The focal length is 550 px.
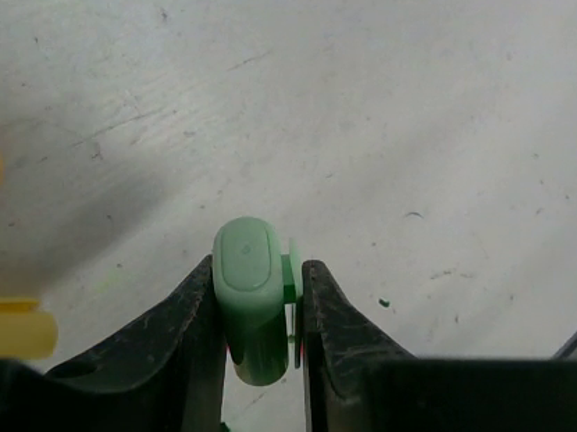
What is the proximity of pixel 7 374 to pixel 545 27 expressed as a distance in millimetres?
299

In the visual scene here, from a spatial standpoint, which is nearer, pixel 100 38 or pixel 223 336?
pixel 223 336

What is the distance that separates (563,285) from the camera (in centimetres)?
36.9

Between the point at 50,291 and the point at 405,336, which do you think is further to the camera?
the point at 405,336

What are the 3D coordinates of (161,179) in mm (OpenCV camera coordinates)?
(-42, -12, 181)

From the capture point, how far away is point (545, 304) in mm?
362

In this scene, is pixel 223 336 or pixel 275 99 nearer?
pixel 223 336

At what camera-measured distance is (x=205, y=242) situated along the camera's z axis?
0.651 feet

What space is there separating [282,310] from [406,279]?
0.157 metres

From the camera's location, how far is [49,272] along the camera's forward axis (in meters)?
0.169

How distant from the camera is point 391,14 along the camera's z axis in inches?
8.50

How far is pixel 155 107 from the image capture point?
0.173 meters

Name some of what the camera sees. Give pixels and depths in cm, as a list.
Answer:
- green cap [249,303]: 11.8 cm

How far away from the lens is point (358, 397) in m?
0.043

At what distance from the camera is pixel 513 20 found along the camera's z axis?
25.9 centimetres

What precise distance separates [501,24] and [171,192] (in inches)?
6.97

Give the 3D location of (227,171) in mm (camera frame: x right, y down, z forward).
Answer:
(-22, -16, 195)

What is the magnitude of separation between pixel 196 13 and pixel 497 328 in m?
0.263
